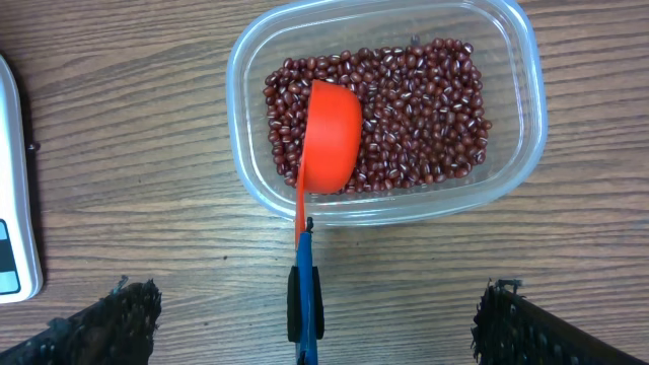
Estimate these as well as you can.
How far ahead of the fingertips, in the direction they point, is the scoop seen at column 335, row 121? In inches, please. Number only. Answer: 3.5
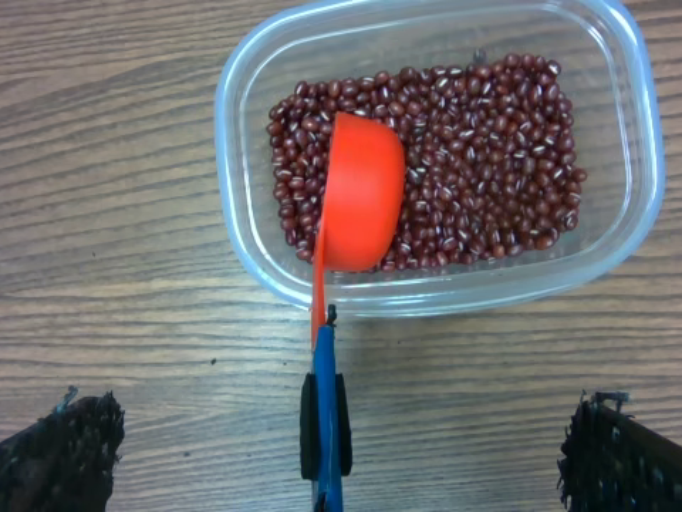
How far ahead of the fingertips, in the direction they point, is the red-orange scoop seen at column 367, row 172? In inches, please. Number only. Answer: 3.5
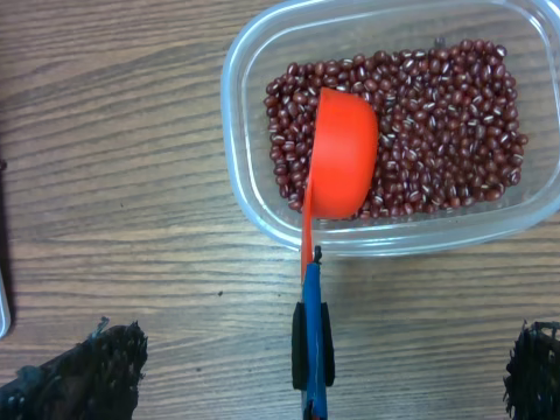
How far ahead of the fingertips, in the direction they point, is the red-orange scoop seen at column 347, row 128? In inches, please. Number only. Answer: 3.6
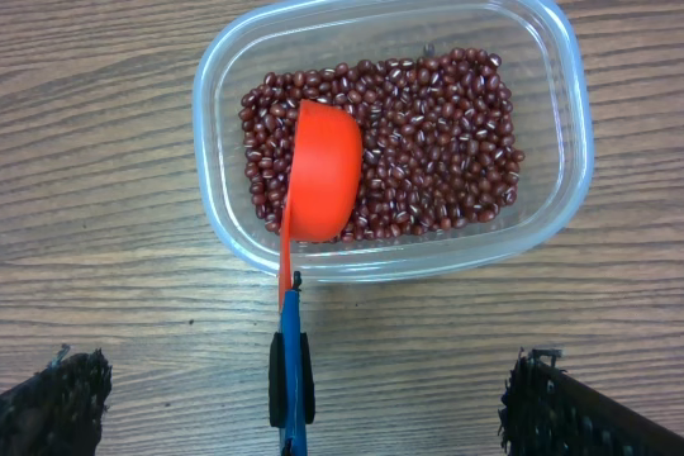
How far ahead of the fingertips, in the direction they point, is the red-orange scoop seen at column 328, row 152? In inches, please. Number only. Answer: 3.5
